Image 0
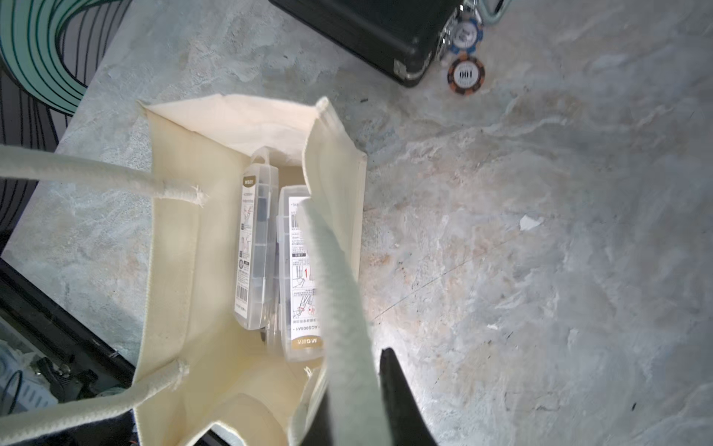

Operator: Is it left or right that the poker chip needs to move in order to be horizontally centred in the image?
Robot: Left.
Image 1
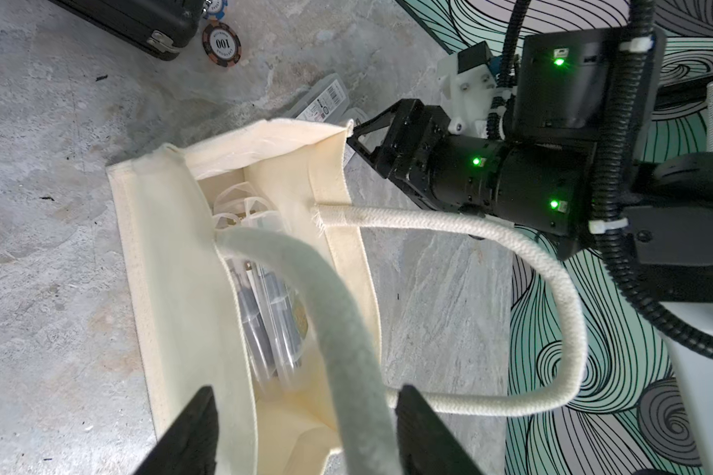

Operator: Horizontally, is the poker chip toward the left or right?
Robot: Left.
